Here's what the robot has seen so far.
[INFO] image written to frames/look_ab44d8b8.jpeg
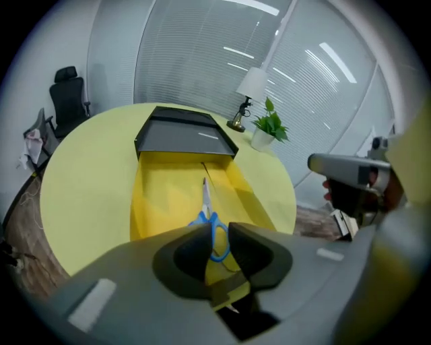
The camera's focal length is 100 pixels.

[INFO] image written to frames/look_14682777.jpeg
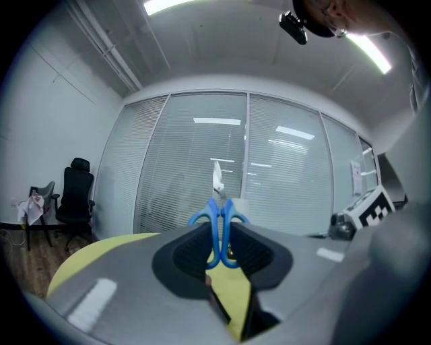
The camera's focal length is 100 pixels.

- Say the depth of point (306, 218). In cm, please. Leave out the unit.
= 75.8
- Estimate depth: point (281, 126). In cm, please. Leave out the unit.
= 97.6
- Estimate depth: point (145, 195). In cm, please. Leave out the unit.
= 93.9
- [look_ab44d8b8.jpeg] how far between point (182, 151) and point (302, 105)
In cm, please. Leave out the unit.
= 104.9
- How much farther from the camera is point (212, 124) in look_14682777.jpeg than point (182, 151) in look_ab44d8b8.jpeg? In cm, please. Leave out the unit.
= 86.0
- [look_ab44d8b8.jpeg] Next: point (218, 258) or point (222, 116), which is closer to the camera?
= point (218, 258)
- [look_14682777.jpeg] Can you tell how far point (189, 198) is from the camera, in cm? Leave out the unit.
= 89.8
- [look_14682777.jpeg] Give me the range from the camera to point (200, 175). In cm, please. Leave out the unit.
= 93.5
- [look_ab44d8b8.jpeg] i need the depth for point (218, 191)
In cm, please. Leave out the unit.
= 21.4
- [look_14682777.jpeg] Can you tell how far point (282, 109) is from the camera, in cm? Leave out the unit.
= 102.3
